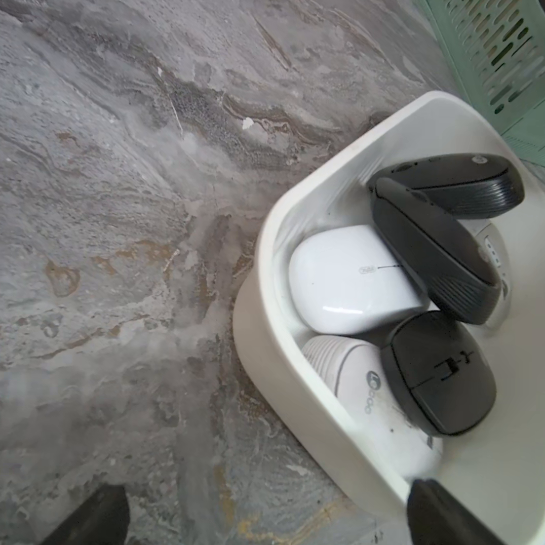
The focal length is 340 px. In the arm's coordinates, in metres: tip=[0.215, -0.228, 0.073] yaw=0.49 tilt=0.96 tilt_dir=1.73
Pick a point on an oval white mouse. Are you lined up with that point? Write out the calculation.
Oval white mouse: pixel (352, 288)
Where the gripper would land if lowered straight down: (206, 483)
Offset right in the picture ≈ 0.063 m
Offset up in the picture ≈ 0.086 m
Picture right, in the arm's axes = (cos(yaw), sin(yaw)) = (cos(0.49), sin(0.49)) = (0.882, 0.471)
Picture up, in the arm's axes = (-sin(yaw), cos(yaw)) = (-0.471, 0.882)
Move = offset right × picture right + offset up × picture up = 0.063 × (0.882, 0.471) + 0.086 × (-0.471, 0.882) = (0.015, 0.106) m
Goal = tip + move = (0.215, -0.228) + (0.015, 0.106) = (0.230, -0.122) m
Length of the move = √(0.015² + 0.106²) = 0.107 m
Lined up (within 0.02 m)? 0.107 ≥ 0.02, so no
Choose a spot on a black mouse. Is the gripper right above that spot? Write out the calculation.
Black mouse: pixel (433, 362)
Where the gripper would land if lowered straight down: (206, 483)
Offset right in the picture ≈ 0.094 m
Offset up in the picture ≈ 0.049 m
Picture right, in the arm's axes = (cos(yaw), sin(yaw)) = (cos(0.49), sin(0.49)) = (0.882, 0.471)
Picture up, in the arm's axes = (-sin(yaw), cos(yaw)) = (-0.471, 0.882)
Move = offset right × picture right + offset up × picture up = 0.094 × (0.882, 0.471) + 0.049 × (-0.471, 0.882) = (0.060, 0.087) m
Goal = tip + move = (0.215, -0.228) + (0.060, 0.087) = (0.275, -0.141) m
Length of the move = √(0.060² + 0.087²) = 0.106 m
Lined up (within 0.02 m)? 0.106 ≥ 0.02, so no
